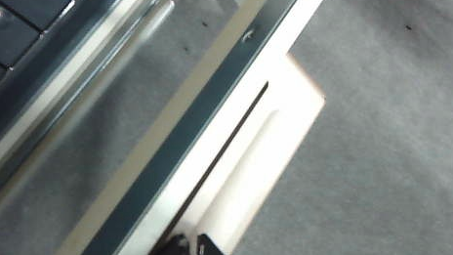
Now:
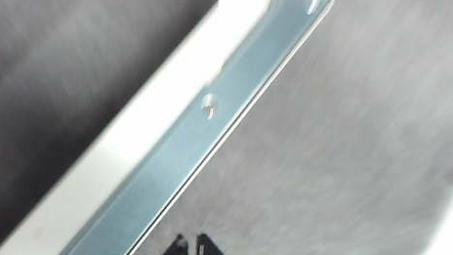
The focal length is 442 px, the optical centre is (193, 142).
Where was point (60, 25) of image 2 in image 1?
hidden
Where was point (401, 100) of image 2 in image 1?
[435, 171]
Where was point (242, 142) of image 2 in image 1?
[315, 218]
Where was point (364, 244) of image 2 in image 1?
out of view
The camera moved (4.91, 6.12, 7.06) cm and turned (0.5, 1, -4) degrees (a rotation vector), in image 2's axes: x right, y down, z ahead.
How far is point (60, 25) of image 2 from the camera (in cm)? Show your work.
In image 1: hidden, so can't triangulate
Depth ≈ 23.0 cm
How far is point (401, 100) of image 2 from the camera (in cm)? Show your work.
In image 1: (435, 171)
Lens distortion: small
Corrected for the turn = (435, 171) rotated by (-0.5, -1, 4) degrees = (423, 191)
Parallax in y = 191 - 100 = 91 px
Pixels from centre = 191 - 142 = 49 px
Depth = (focal length · move down - pixels from centre · move ahead) / parallax = (442 · 6.12 - 49 · 7.06) / 91 = (2705.04 - 345.94) / 91 = 2359.1 / 91 = 25.9 cm
